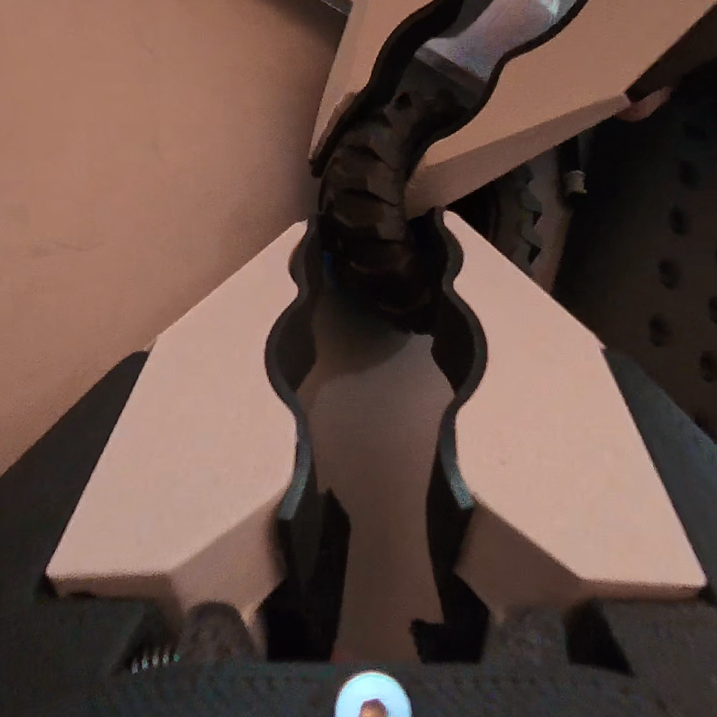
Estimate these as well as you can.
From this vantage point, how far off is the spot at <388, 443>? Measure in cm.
Somewhere near 16.1 cm.
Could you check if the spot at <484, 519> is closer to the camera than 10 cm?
yes
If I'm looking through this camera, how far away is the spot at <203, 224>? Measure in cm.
It's 14.9 cm away.
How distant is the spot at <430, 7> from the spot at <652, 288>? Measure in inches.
The distance is about 4.4 in.
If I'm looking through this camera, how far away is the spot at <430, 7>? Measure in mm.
The spot at <430, 7> sits about 123 mm away.
